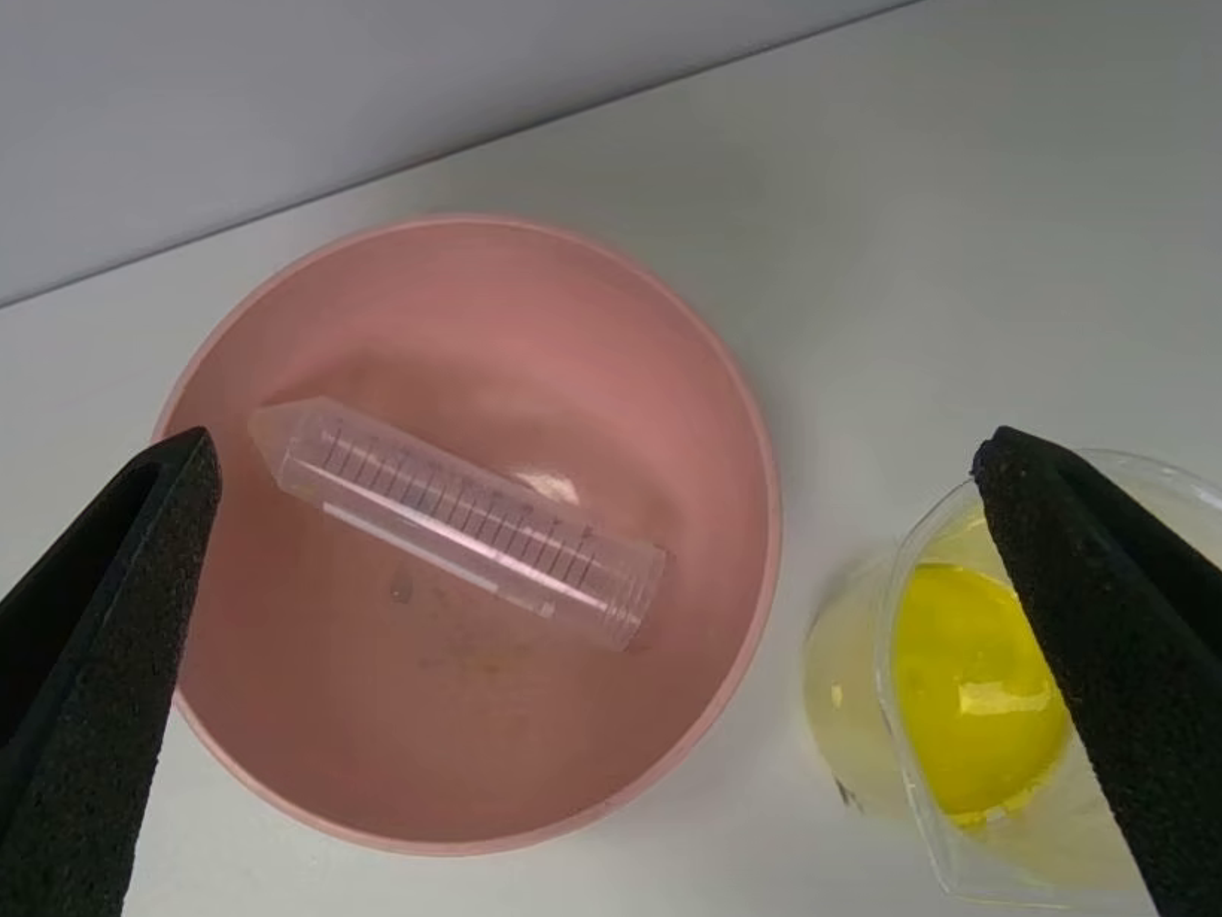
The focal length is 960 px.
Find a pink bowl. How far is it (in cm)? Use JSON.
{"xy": [423, 722], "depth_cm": 26.9}
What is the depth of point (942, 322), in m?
0.30
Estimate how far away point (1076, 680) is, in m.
0.10
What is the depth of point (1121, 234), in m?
0.30
